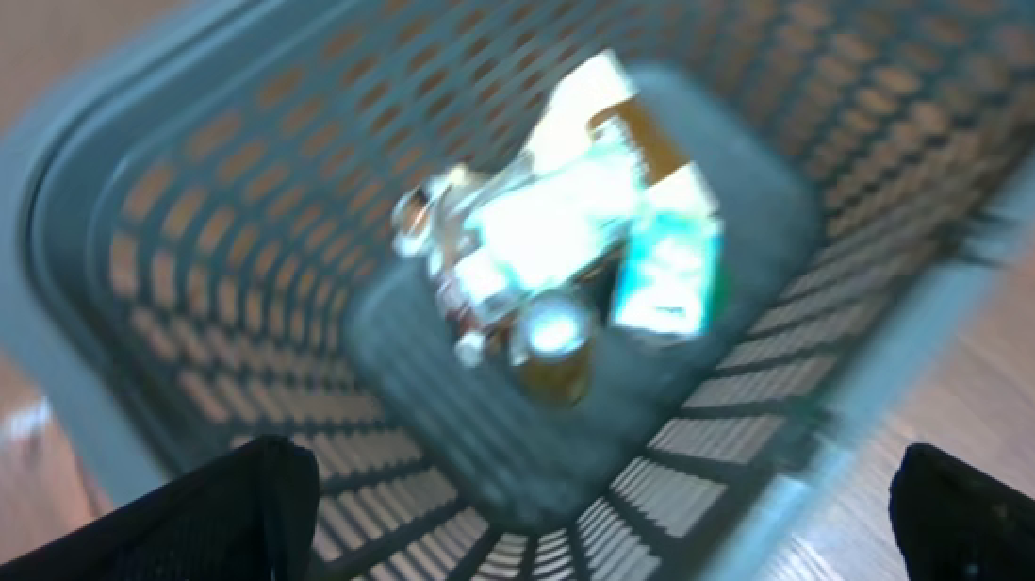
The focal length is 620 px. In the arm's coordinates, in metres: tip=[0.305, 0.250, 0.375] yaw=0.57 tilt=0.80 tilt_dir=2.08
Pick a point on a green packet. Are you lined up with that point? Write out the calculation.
Green packet: at (664, 293)
Where the gripper would land if lowered vertically: (562, 473)
Error right in the image ≈ 0.056 m
Error up in the image ≈ 0.100 m
Image right, in the arm's axes = (cos(yaw), sin(yaw)) = (cos(0.57), sin(0.57)) = (0.842, 0.540)
Image up, in the arm's axes = (-sin(yaw), cos(yaw)) = (-0.540, 0.842)
Move = error right * image right + error up * image up = 0.056 * (0.842, 0.540) + 0.100 * (-0.540, 0.842) = (-0.007, 0.114) m
New position = tip + move = (0.305, 0.250) + (-0.007, 0.114) = (0.298, 0.364) m
Length of the move = sqrt((-0.007)^2 + 0.114^2) = 0.114 m
Lined up (within 0.02 m)? 0.114 >= 0.02, so no
